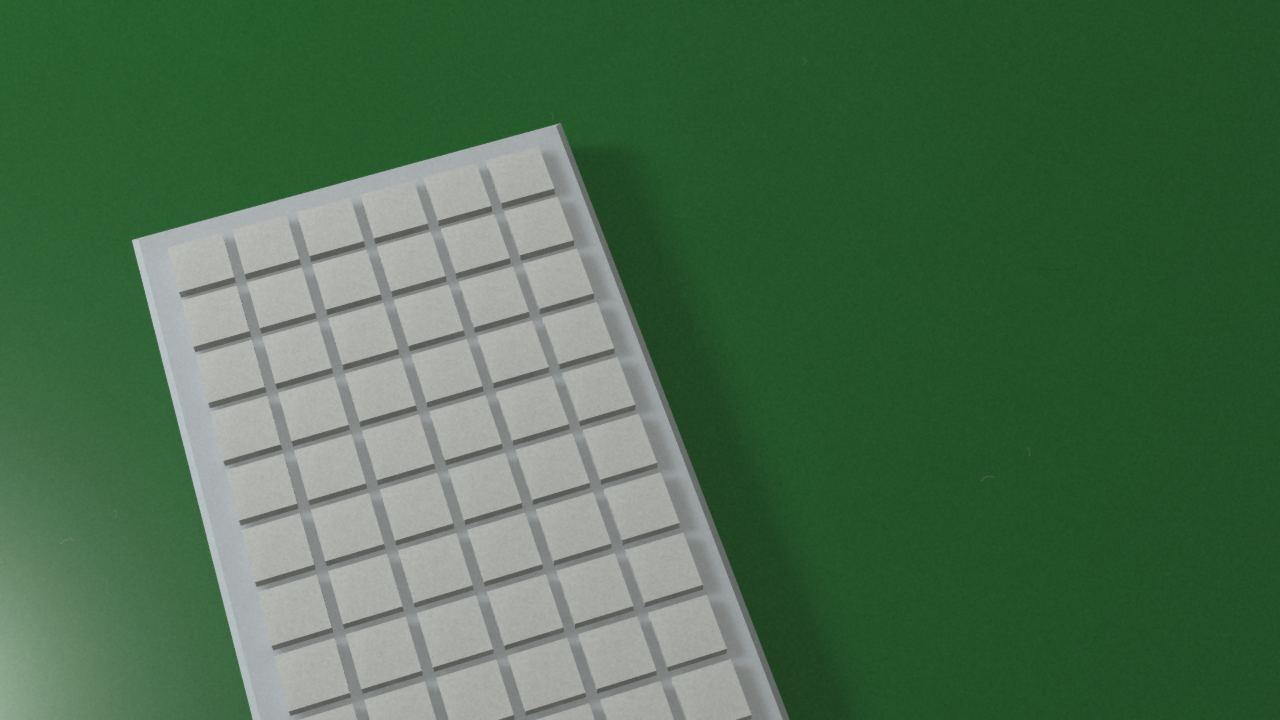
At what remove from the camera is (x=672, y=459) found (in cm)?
60.8

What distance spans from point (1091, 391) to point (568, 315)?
0.15 meters

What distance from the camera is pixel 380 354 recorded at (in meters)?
0.62

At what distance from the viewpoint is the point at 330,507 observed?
23.58 inches

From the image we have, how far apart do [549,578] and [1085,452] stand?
154mm

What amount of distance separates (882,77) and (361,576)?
0.754 feet

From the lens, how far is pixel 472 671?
0.57m

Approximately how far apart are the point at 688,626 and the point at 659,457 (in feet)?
0.17

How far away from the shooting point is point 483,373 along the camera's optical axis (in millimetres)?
623

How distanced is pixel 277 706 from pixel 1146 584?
232 mm

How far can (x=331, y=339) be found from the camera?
2.065 feet

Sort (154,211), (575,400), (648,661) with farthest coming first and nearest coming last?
(154,211), (575,400), (648,661)

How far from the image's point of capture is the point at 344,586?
1.926 feet

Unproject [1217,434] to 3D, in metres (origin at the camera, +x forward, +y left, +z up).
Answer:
(0.625, -0.161, -0.021)

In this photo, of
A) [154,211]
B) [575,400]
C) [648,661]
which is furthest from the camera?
[154,211]

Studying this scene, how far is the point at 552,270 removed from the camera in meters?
0.64

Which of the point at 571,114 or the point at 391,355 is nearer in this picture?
the point at 391,355

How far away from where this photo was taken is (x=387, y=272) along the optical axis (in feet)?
2.09

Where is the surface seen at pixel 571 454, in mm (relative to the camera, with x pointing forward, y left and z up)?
(606, 18, -25)

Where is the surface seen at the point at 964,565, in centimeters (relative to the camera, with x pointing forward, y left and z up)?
(60.6, -8.8, -5.5)

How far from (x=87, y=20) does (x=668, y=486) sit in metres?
0.25
